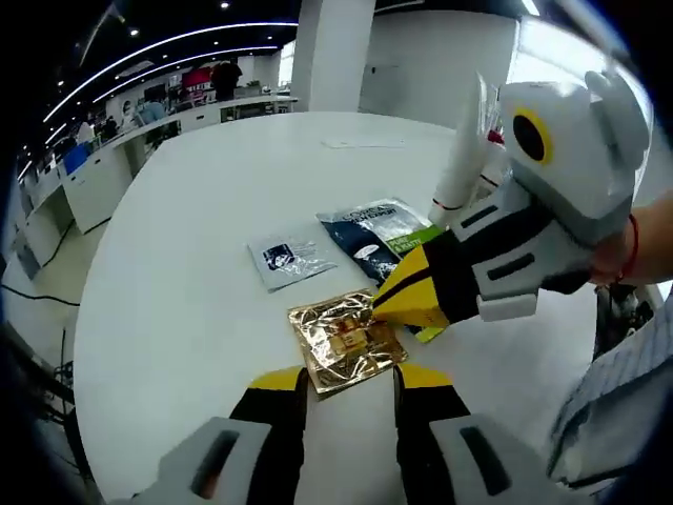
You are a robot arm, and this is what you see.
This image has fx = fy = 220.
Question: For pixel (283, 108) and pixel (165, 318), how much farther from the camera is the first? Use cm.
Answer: 195.8

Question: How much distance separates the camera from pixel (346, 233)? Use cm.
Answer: 20.4

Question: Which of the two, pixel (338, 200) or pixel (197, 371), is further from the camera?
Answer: pixel (338, 200)

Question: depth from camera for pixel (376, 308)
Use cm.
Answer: 13.4

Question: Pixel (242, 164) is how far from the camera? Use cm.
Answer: 30.9

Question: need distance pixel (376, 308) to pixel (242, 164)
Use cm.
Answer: 32.2

